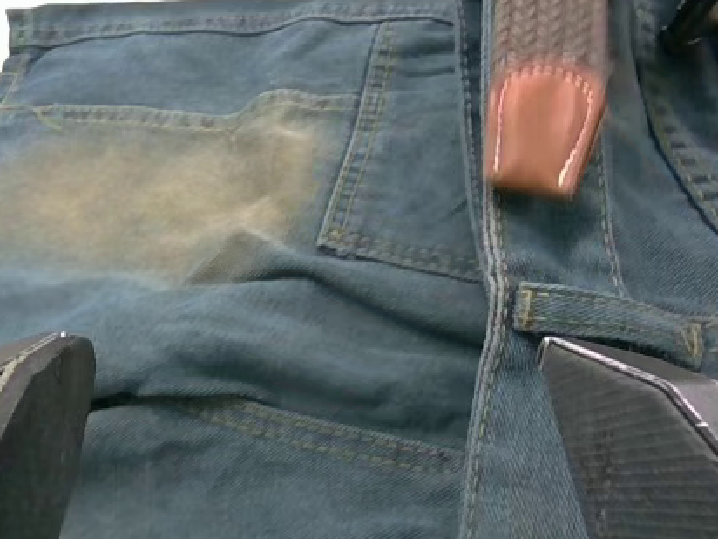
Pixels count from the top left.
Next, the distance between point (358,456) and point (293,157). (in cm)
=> 11.7 centimeters.
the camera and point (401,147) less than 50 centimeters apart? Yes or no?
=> Yes.
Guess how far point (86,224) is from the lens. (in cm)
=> 27.5 centimeters.
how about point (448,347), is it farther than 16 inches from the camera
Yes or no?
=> No.
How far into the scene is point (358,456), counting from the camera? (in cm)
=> 19.5 centimeters.
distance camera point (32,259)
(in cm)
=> 26.6 centimeters.
